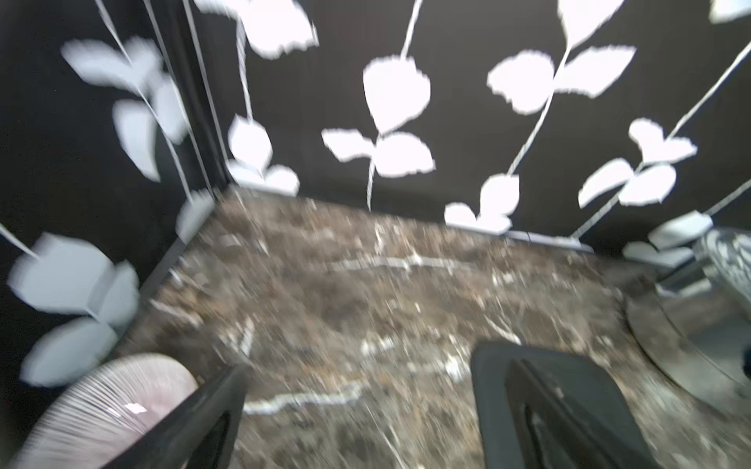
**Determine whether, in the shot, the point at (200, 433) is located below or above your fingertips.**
In the shot, the point at (200, 433) is below the fingertips.

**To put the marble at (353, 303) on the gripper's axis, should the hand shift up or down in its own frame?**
Go down.

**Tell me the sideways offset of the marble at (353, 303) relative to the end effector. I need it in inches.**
1.0in to the left or so.

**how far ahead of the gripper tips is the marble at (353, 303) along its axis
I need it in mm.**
Approximately 240mm.

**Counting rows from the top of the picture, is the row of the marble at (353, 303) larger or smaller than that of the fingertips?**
The row number is smaller for the marble at (353, 303).

